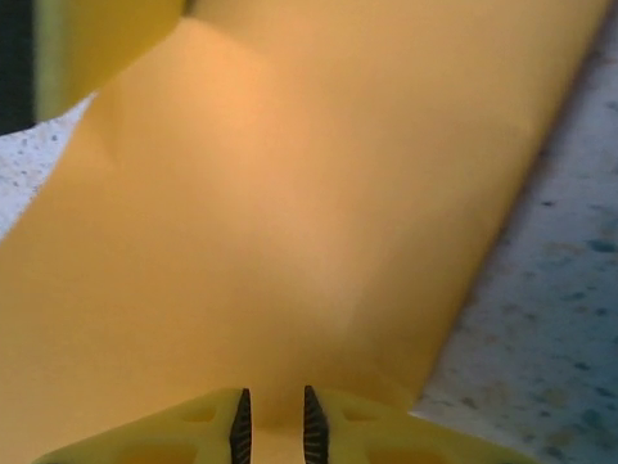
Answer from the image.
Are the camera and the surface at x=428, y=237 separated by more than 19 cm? No.
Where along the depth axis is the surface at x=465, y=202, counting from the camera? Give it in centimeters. Roughly 8.5 cm.
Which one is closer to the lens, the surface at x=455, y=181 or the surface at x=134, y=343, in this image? The surface at x=455, y=181.
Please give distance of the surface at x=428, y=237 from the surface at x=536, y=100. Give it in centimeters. Roughly 2.7 cm.
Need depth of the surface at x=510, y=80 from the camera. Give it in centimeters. Roughly 7.7 cm.
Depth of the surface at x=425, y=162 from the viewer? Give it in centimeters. Roughly 8.7 cm.
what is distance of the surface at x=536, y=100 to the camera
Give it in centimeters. Roughly 7.6 cm.
